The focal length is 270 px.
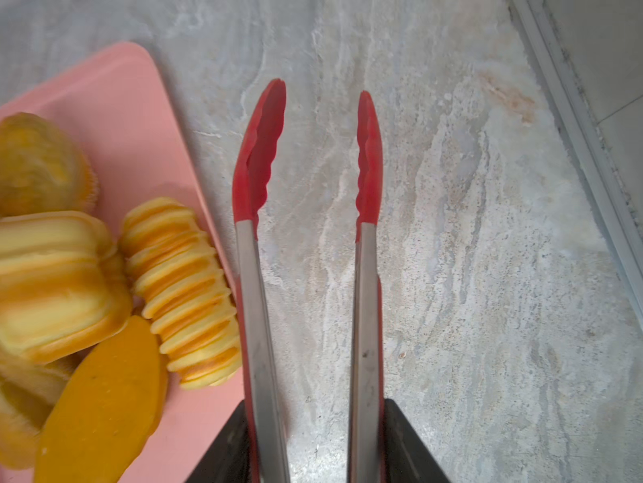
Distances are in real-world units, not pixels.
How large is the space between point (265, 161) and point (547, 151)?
231 millimetres

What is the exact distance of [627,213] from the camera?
0.855 ft

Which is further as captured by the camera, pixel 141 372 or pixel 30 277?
pixel 141 372

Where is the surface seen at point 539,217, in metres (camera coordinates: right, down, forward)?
(0.172, -0.016, 0.221)

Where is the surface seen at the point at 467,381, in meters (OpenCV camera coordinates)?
(0.115, 0.104, 0.209)

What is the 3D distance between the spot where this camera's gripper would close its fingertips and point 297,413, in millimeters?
147

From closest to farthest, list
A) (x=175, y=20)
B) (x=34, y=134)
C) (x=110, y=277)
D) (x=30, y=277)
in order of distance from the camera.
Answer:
1. (x=30, y=277)
2. (x=110, y=277)
3. (x=34, y=134)
4. (x=175, y=20)

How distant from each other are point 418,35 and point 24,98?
368 millimetres

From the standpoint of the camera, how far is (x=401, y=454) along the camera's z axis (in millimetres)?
64

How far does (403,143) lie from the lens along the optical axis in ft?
0.78

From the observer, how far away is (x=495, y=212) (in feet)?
0.73

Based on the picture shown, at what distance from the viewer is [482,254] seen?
22.0cm

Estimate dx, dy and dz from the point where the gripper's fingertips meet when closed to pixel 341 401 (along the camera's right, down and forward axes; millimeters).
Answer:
(20, 66, 123)

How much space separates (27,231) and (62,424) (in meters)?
0.12

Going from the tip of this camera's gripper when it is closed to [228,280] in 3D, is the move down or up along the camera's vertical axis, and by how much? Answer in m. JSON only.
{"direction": "up", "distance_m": 0.026}

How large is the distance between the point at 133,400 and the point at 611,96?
46.0 centimetres

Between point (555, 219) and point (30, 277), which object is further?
point (555, 219)

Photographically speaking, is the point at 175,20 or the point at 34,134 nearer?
the point at 34,134

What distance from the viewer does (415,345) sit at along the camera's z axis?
215 millimetres

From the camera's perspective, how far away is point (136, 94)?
0.847 ft

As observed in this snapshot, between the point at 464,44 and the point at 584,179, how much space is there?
141mm

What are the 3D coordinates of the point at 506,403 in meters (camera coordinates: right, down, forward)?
(0.143, 0.117, 0.205)

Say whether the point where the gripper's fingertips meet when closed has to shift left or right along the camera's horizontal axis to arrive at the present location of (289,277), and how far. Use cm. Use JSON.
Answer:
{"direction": "left", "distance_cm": 2.5}

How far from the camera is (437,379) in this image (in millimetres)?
211

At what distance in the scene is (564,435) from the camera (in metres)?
0.20

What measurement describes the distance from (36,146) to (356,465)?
29.9 cm

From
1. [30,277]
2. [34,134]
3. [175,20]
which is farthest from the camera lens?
[175,20]
